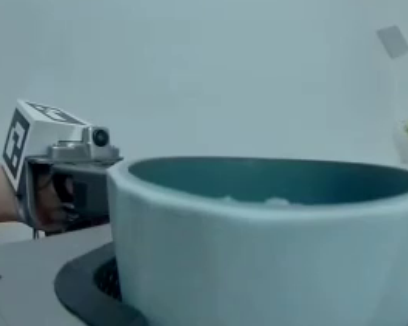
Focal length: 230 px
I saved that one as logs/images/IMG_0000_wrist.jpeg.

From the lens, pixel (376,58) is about 987 mm away.
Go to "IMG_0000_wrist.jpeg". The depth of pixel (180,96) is 685 mm.
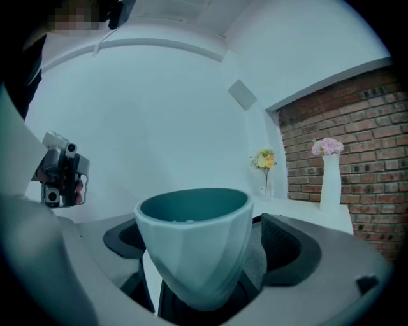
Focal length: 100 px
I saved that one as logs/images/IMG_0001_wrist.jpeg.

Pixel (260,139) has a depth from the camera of 616 mm.
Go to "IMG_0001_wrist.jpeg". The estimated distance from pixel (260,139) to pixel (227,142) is 250 mm.
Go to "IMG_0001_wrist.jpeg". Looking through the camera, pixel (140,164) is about 409 mm away.
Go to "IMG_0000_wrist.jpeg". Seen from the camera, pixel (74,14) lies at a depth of 554 mm.
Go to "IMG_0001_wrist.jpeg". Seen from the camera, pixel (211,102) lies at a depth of 601 mm.
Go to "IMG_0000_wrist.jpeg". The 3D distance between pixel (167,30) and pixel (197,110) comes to 260 mm.
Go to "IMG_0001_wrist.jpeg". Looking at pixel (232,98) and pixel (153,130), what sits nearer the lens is pixel (153,130).
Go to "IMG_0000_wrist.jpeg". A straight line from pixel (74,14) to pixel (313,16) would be 916 mm long.
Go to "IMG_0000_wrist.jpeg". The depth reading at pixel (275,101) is 791 mm.
